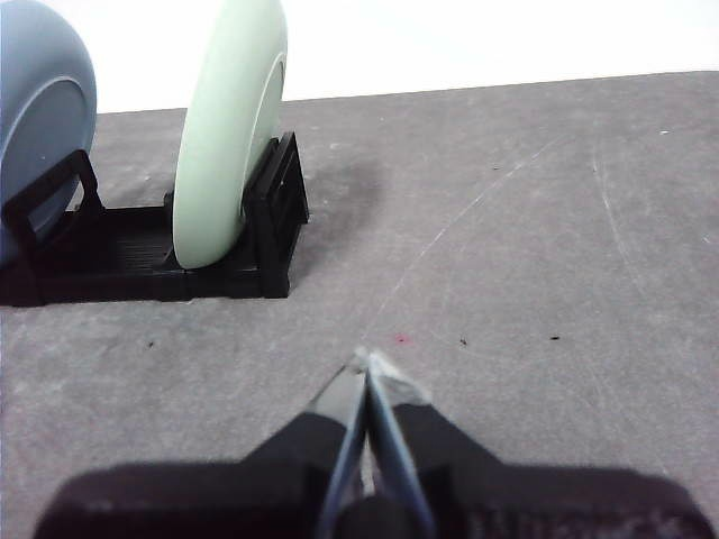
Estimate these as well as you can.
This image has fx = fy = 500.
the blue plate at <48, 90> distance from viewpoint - 33.2 centimeters
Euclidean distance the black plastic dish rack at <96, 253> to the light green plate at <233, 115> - 22.2 centimeters
